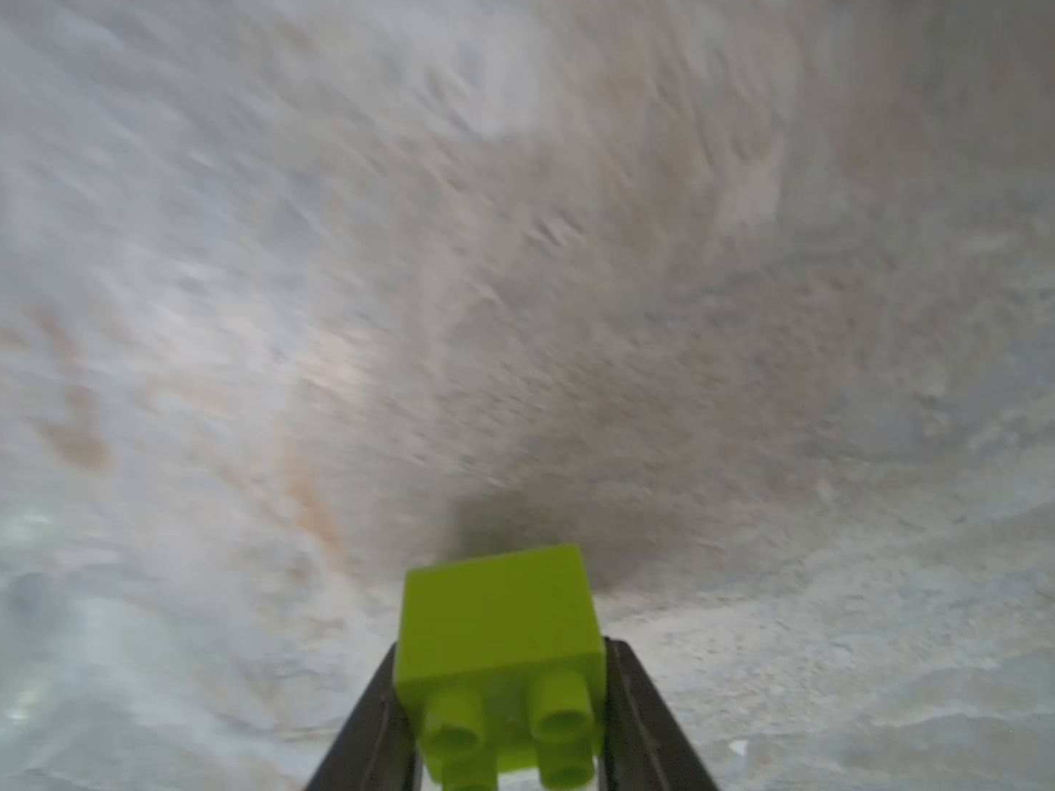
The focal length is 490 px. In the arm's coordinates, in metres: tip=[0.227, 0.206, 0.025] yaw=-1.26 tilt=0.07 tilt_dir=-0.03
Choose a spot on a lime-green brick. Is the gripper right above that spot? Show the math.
Lime-green brick: at (503, 622)
Going straight down, the gripper lands at: (510, 660)
Error right in the picture ≈ -0.002 m
Error up in the picture ≈ 0.021 m
Picture right, in the arm's axes = (cos(yaw), sin(yaw)) = (cos(-1.26), sin(-1.26)) = (0.306, -0.952)
Picture up, in the arm's axes = (-sin(yaw), cos(yaw)) = (0.952, 0.306)
Move = error right × picture right + error up × picture up = -0.002 × (0.306, -0.952) + 0.021 × (0.952, 0.306) = (0.019, 0.008) m
New position = tip + move = (0.227, 0.206) + (0.019, 0.008) = (0.246, 0.214) m
Length of the move = √(0.019² + 0.008²) = 0.021 m
Lined up (within 0.02 m)? 0.021 ≥ 0.02, so no
